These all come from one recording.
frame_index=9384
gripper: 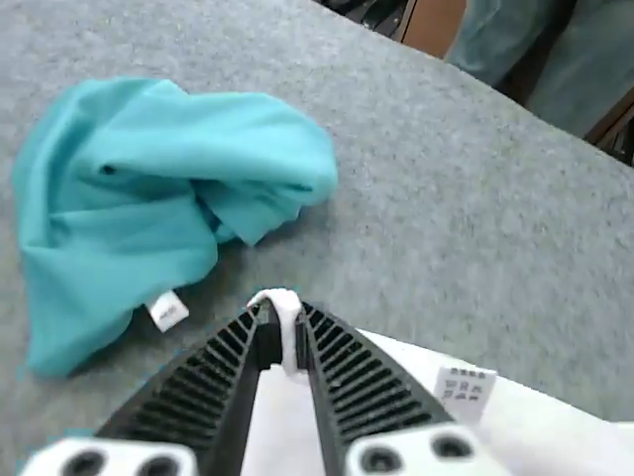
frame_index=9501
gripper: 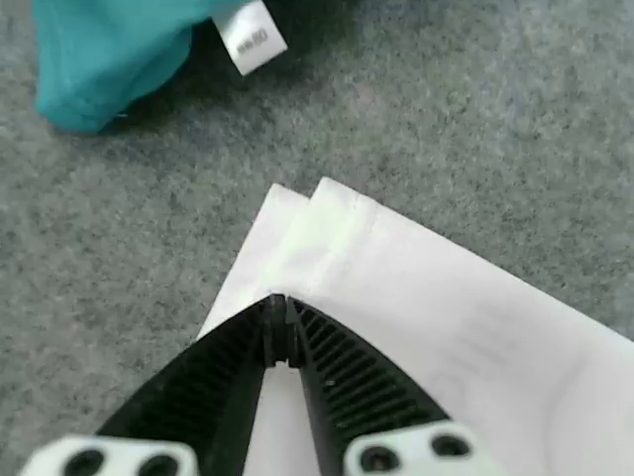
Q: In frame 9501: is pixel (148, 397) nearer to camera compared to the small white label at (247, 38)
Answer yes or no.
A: yes
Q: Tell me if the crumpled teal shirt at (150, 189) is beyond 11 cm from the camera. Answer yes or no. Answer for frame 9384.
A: yes
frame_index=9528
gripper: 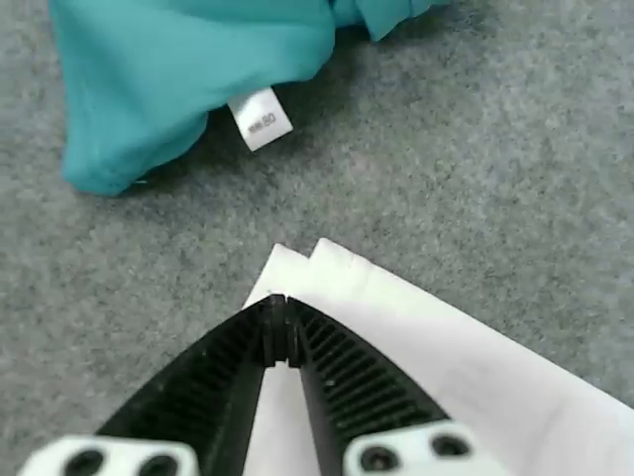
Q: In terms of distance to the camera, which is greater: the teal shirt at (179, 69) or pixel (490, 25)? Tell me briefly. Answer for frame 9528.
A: Pixel (490, 25), it's more distant.
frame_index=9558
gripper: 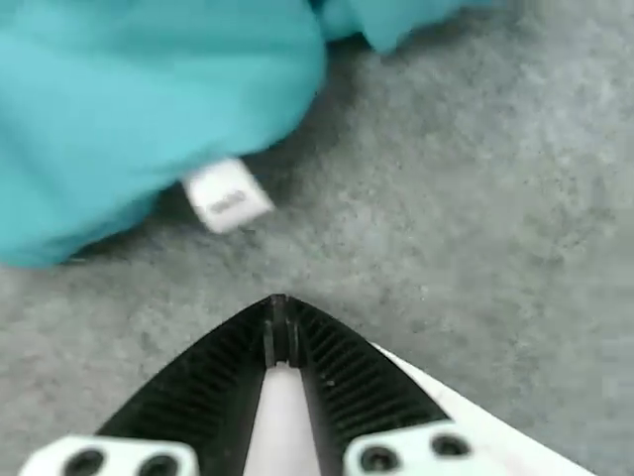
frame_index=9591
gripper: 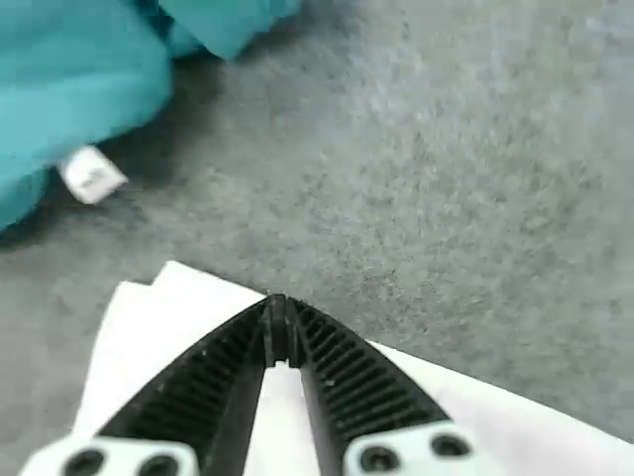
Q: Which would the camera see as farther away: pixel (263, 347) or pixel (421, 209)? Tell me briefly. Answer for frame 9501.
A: Pixel (421, 209) is farther.
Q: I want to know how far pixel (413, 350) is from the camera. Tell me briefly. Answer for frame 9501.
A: I'd say 14.1 cm.
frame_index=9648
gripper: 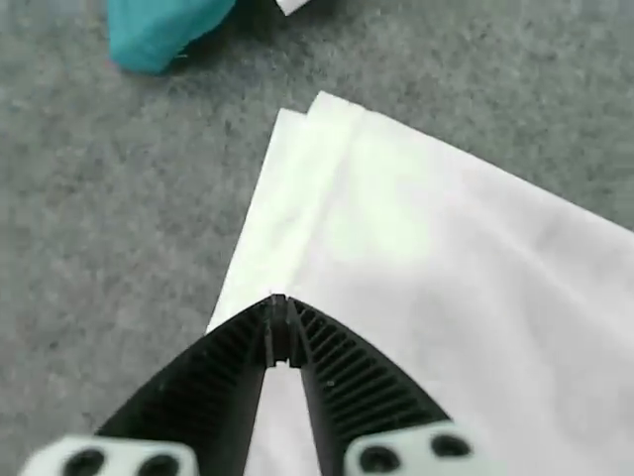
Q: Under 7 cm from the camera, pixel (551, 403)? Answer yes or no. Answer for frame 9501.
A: no
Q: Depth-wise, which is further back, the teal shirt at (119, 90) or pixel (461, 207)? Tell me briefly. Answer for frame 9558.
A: Pixel (461, 207) is the farther one.
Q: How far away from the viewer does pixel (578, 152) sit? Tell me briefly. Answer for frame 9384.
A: 32.6 cm or so.
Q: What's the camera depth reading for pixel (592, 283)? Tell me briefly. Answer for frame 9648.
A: Depth: 17.1 cm.
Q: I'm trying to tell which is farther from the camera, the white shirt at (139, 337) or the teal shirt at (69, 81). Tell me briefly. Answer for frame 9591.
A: The farther one is the white shirt.
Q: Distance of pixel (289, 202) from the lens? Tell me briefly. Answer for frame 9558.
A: I'd estimate 12.7 cm.
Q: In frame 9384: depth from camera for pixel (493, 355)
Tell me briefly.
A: Maybe 23.6 cm.
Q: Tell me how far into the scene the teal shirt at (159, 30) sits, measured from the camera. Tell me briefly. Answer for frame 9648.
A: Its depth is about 13.5 cm.
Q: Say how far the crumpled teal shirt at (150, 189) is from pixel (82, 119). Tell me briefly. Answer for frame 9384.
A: Around 5.3 cm, point to point.
